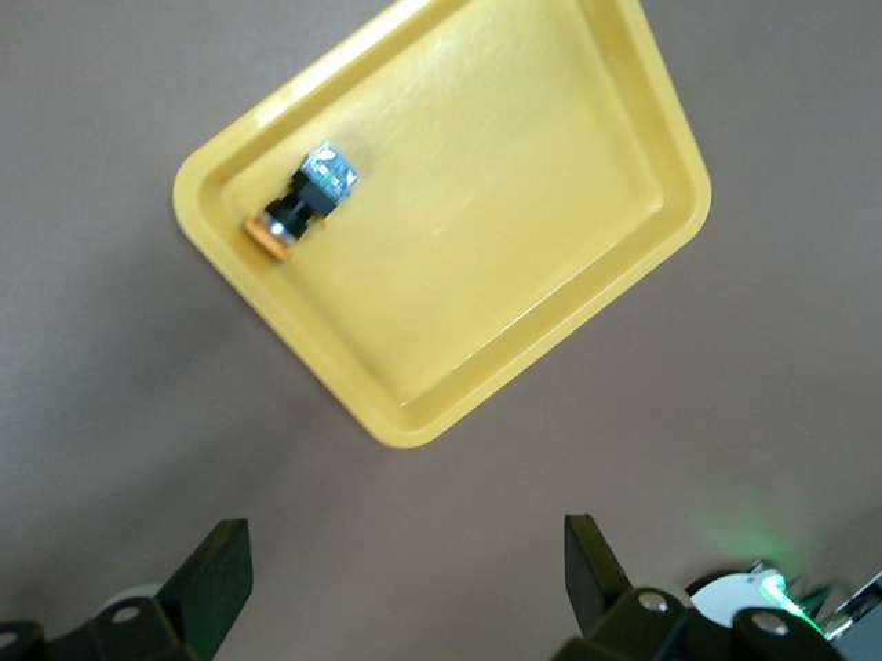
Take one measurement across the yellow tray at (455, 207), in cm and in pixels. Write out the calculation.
Physical size ≈ 33.4 cm
Opposite edges: (272, 327), (652, 36)
Apparent size = √((652 - 272)² + (327 - 36)²) = 479 px
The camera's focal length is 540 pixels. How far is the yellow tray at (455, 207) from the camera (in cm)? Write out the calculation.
Distance from the camera = focal length × physical size / apparent size = 540 × 33.4 / 479 = 37.7 cm
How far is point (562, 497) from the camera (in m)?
0.52
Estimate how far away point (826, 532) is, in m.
0.66
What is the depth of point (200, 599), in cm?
11.8
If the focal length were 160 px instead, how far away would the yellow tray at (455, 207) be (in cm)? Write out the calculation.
Distance from the camera = focal length × physical size / apparent size = 160 × 33.4 / 479 = 11.2 cm
